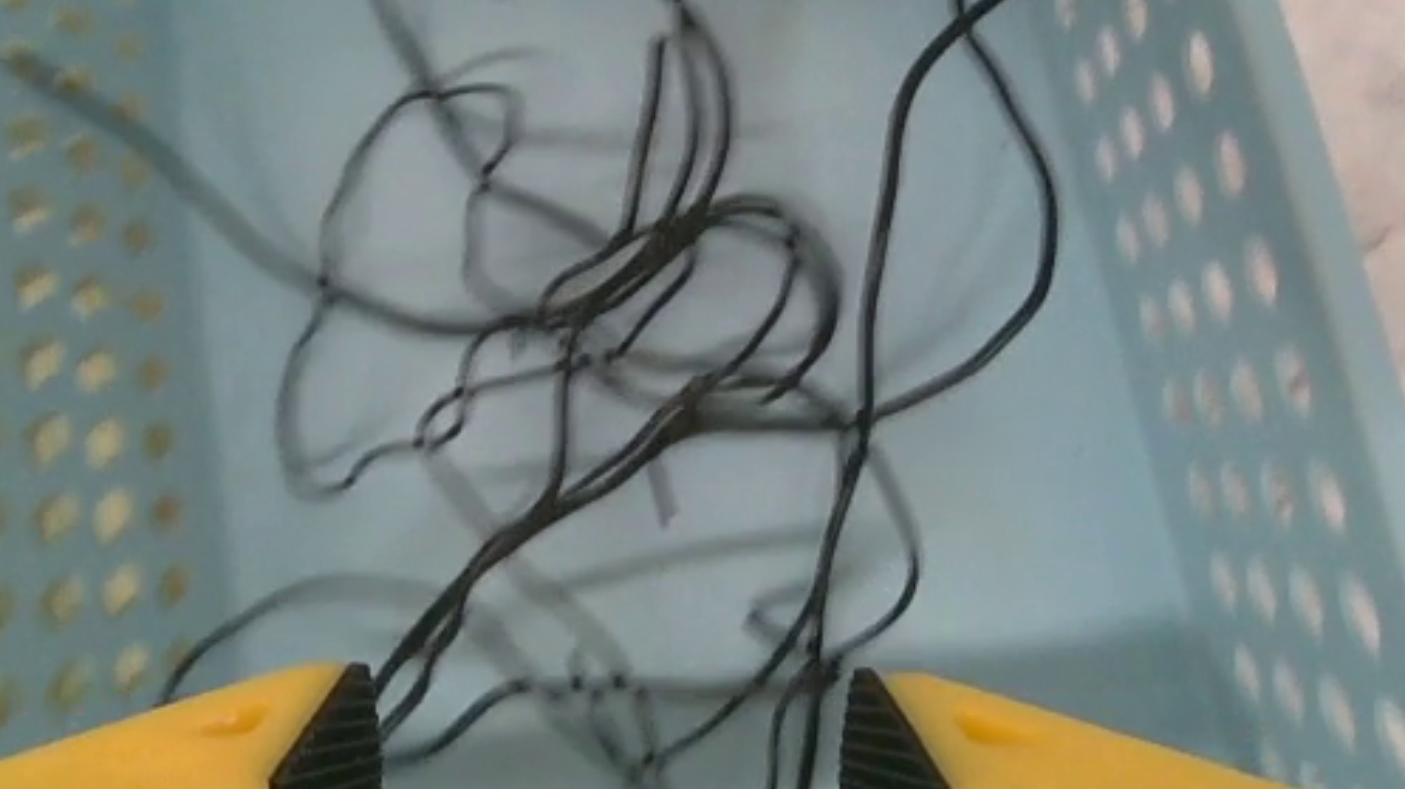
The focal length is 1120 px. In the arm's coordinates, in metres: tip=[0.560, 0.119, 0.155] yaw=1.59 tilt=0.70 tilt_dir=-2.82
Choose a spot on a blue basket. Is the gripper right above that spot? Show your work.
Blue basket: at (1171, 202)
Going straight down, the gripper lands at: (777, 610)
Offset right in the picture ≈ 0.067 m
Offset up in the picture ≈ 0.065 m
Picture right, in the arm's axes = (cos(yaw), sin(yaw)) = (cos(1.59), sin(1.59)) = (-0.019, 1.000)
Picture up, in the arm's axes = (-sin(yaw), cos(yaw)) = (-1.000, -0.019)
Move = offset right × picture right + offset up × picture up = 0.067 × (-0.019, 1.000) + 0.065 × (-1.000, -0.019) = (-0.066, 0.066) m
New position = tip + move = (0.560, 0.119) + (-0.066, 0.066) = (0.494, 0.185) m
Distance to move = √((-0.066)² + 0.066²) = 0.093 m
Lined up (within 0.02 m)? 0.093 ≥ 0.02, so no
